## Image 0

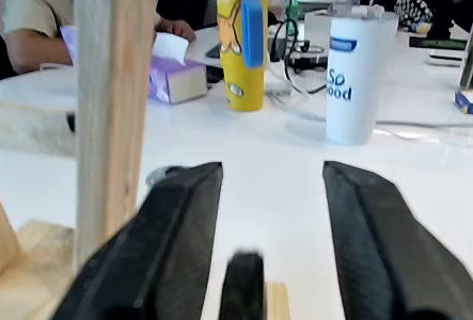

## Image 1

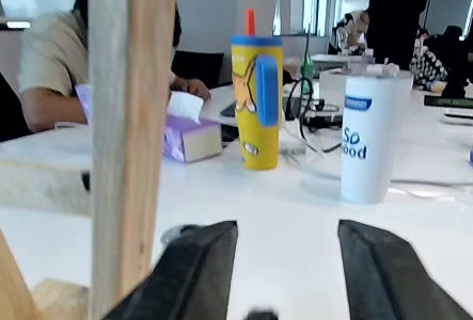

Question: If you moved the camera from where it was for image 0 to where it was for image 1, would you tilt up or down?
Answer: up

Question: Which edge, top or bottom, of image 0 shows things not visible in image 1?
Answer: bottom

